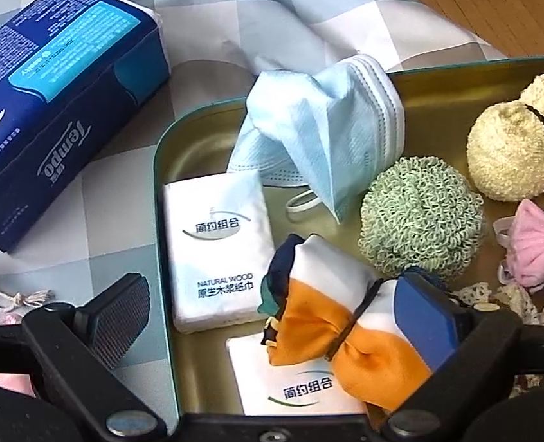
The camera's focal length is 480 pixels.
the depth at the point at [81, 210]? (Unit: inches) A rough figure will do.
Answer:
10 inches
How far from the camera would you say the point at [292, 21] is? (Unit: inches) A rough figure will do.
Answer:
13 inches
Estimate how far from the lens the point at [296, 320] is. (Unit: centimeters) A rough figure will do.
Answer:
18 centimeters
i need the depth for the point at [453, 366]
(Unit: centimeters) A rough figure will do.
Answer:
7 centimeters
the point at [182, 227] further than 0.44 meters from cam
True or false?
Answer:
False
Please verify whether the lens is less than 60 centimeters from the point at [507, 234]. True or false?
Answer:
True
